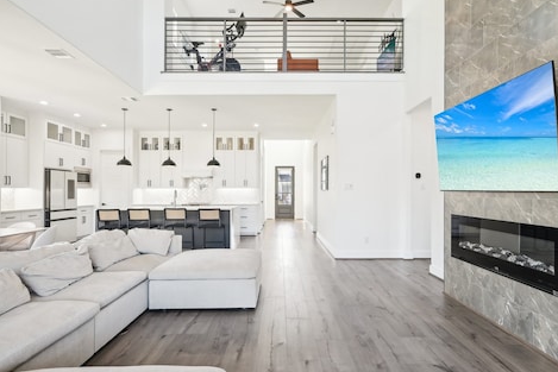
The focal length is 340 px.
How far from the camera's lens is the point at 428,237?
18.7 feet

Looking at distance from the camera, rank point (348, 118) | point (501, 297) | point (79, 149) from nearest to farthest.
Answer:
point (501, 297) < point (348, 118) < point (79, 149)

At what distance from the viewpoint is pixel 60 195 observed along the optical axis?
7.43m

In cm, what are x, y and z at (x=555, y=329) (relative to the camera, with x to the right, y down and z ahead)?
(190, 99, 229)

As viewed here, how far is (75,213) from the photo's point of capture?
801cm

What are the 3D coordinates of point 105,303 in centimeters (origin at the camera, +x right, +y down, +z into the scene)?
(-128, 87, 250)

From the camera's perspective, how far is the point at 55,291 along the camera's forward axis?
2.50 meters

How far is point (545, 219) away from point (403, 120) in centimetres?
353

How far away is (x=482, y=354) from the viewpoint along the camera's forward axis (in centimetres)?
240

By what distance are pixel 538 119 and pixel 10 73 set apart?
6159 mm

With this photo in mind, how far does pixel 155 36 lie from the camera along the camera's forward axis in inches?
224

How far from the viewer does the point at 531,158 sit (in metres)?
2.37

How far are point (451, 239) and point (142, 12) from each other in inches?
226

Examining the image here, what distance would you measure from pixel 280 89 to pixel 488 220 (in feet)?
12.3

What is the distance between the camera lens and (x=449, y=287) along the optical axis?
368cm

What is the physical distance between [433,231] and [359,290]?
1.44 m

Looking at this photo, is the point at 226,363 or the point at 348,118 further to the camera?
the point at 348,118

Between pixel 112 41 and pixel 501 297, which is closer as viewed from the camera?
pixel 501 297

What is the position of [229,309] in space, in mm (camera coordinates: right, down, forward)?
(-489, 1214, 3302)

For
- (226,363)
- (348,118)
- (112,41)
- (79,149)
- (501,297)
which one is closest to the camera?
(226,363)

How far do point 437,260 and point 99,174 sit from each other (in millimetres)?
8270

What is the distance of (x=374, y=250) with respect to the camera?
5675 mm

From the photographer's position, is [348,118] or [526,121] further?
[348,118]
